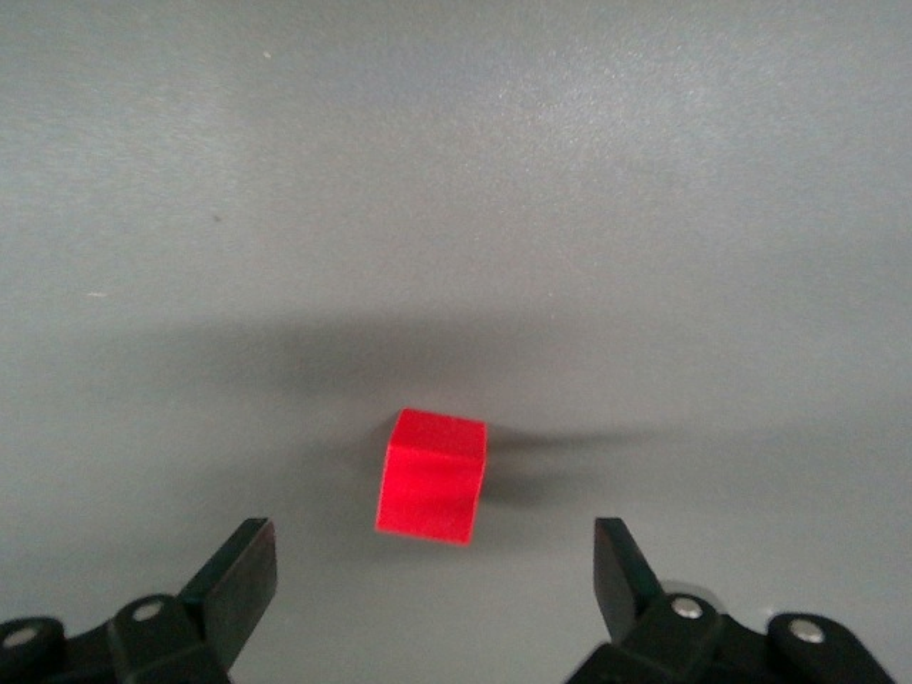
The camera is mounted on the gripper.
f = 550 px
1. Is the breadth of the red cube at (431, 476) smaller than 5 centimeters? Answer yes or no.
yes
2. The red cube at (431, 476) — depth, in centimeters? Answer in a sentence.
The red cube at (431, 476) is at a depth of 19.5 centimeters.
